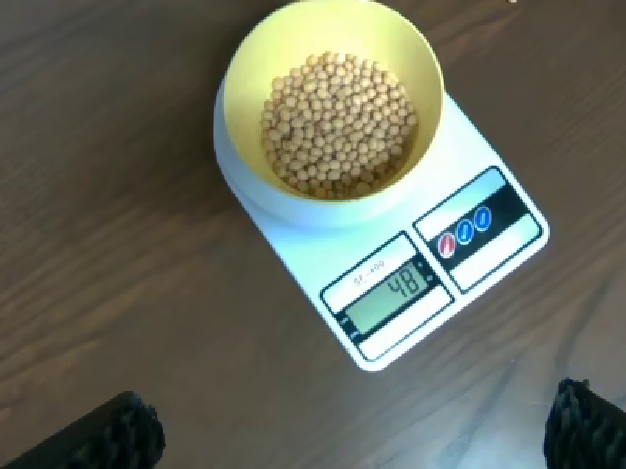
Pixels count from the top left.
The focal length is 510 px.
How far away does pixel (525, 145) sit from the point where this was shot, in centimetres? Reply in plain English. The distance between the lens and pixel (525, 145) is 34 cm.
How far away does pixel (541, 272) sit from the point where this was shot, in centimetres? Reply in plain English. The distance between the lens and pixel (541, 272) is 32 cm.
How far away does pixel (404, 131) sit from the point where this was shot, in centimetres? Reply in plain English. The distance between the lens and pixel (404, 131) is 30 cm.
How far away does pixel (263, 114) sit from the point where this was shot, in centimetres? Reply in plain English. The distance between the lens and pixel (263, 114) is 31 cm.
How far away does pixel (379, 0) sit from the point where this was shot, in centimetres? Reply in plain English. The distance between the lens and pixel (379, 0) is 37 cm.
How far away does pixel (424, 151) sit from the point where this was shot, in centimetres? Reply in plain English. The distance between the lens and pixel (424, 151) is 27 cm.
